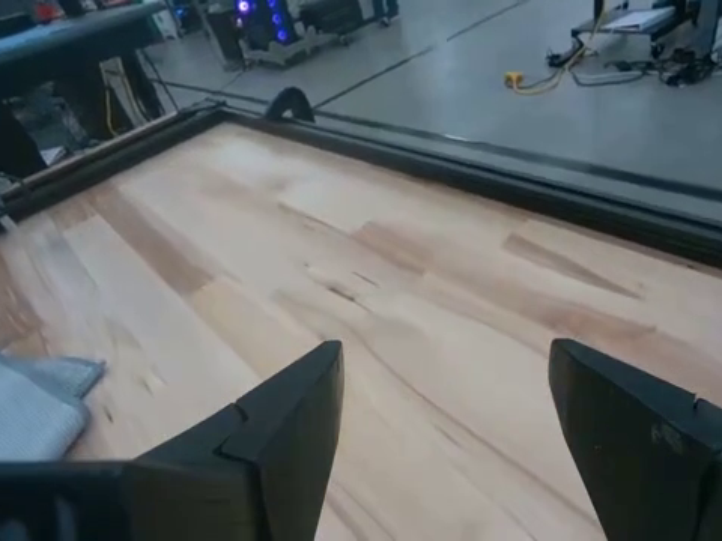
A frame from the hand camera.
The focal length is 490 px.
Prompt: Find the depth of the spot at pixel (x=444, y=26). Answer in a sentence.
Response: Seen from the camera, the spot at pixel (x=444, y=26) lies at a depth of 4205 mm.

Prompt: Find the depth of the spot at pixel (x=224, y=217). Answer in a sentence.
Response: Seen from the camera, the spot at pixel (x=224, y=217) lies at a depth of 503 mm.

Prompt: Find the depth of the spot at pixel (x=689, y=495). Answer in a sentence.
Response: Seen from the camera, the spot at pixel (x=689, y=495) lies at a depth of 59 mm.

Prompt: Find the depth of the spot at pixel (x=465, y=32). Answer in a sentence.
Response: Seen from the camera, the spot at pixel (x=465, y=32) lies at a depth of 3987 mm.

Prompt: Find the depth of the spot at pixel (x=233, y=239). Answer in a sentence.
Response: Seen from the camera, the spot at pixel (x=233, y=239) lies at a depth of 458 mm.

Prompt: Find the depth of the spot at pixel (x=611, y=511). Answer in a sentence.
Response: Seen from the camera, the spot at pixel (x=611, y=511) lies at a depth of 78 mm.

